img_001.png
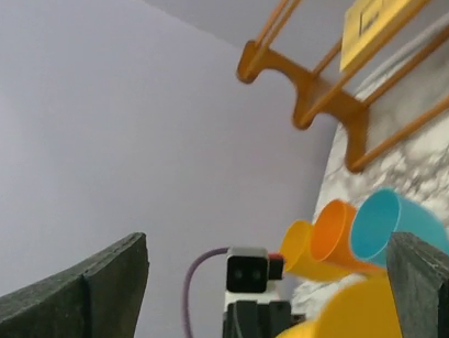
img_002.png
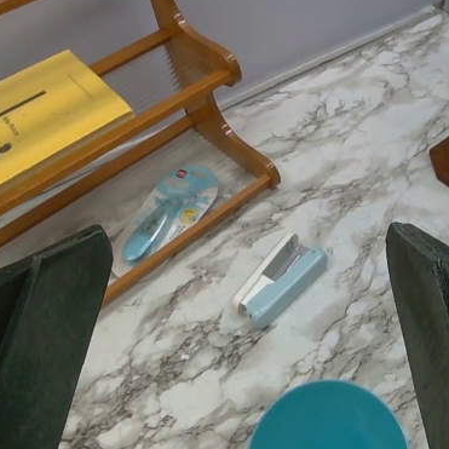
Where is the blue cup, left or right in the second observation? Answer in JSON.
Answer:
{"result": "right"}
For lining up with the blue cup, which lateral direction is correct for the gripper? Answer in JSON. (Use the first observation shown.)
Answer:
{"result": "right"}
